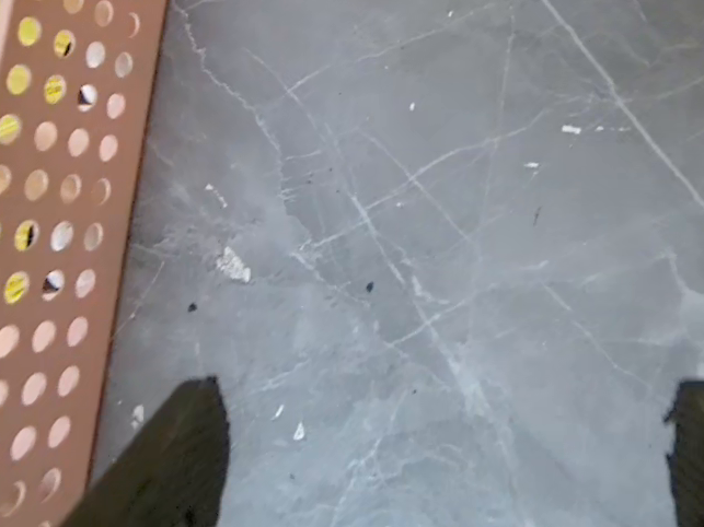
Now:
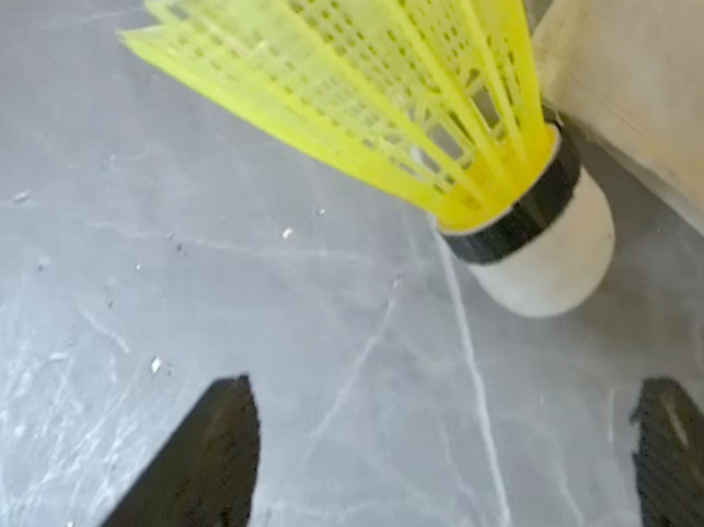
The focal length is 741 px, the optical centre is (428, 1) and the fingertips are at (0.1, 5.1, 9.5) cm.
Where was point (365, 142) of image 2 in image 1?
out of view
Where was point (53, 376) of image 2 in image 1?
[364, 139]
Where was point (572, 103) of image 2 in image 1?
out of view
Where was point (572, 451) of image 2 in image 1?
[628, 34]
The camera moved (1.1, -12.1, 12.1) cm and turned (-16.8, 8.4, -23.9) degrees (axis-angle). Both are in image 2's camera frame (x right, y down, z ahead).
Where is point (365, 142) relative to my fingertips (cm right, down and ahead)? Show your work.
Same point in image 1: out of view, so can't triangulate
Estimated depth ≈ 10.8 cm
Right of the camera ≈ -0.9 cm
Down from the camera ≈ 1.9 cm
Offset = (right, down, depth) - fingertips = (-0.9, 1.9, 10.8) - (0.1, 5.1, 9.5) = (-1.0, -3.2, 1.3) cm
Between the fingers? no
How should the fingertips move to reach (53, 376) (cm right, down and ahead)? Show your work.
Same point in image 1: (364, 139)
Lens distortion: small
Corrected for the turn = (364, 139) rotated by (16.8, -8.4, 23.9) degrees = (249, -135)
Shift in y = -135 - 376 = -511 px
Pixels from centre = -135 - 1 = -136 px
Depth = (focal length × move down - pixels from centre × move ahead) / shift = (741 × (-12.1) - (-136) × 12.1) / (-511) = (-8966.1 - (-1645.6)) / (-511) = -7320.5 / (-511) = 14.3 cm
Right of the camera ≈ -7.3 cm
Down from the camera ≈ 6.8 cm
Offset = (right, down, depth) - fingertips = (-7.3, 6.8, 14.3) - (0.1, 5.1, 9.5) = (-7.4, 1.7, 4.8) cm
Between the fingers? no
